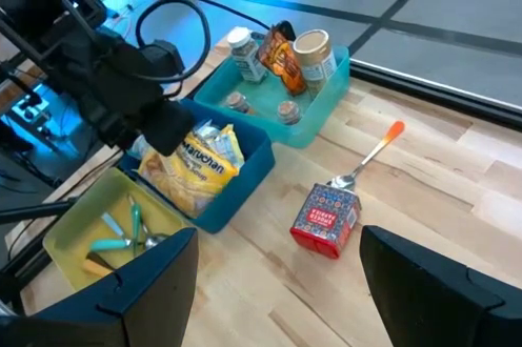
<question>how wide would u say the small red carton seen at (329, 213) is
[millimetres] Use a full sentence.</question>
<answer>The true width of the small red carton seen at (329, 213) is 68 millimetres.</answer>
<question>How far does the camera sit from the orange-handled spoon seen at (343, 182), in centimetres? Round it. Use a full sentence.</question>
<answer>The orange-handled spoon seen at (343, 182) lies at roughly 50 centimetres from the camera.</answer>
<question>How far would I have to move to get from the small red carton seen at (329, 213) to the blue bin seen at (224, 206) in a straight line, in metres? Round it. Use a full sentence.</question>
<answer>As the crow flies, the small red carton seen at (329, 213) to the blue bin seen at (224, 206) is 0.17 metres.</answer>
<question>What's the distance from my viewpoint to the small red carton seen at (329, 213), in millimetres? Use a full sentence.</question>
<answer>The camera is separated from the small red carton seen at (329, 213) by 446 millimetres.</answer>
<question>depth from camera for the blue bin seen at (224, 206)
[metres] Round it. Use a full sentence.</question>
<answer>The blue bin seen at (224, 206) has a depth from the camera of 0.53 metres.</answer>
